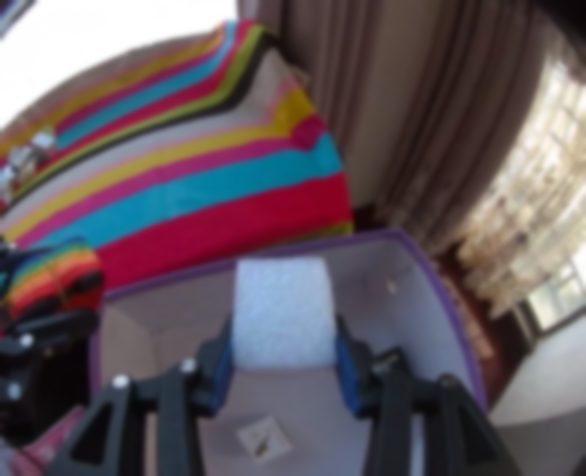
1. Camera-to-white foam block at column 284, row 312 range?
9.4 cm
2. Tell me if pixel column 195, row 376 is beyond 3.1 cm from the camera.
yep
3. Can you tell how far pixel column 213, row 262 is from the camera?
20.9 cm
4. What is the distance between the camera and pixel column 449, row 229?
75.3 cm
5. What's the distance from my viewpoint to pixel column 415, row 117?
64.9 cm
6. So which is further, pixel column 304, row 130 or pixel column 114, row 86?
pixel column 114, row 86
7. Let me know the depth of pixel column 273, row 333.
8.8 cm
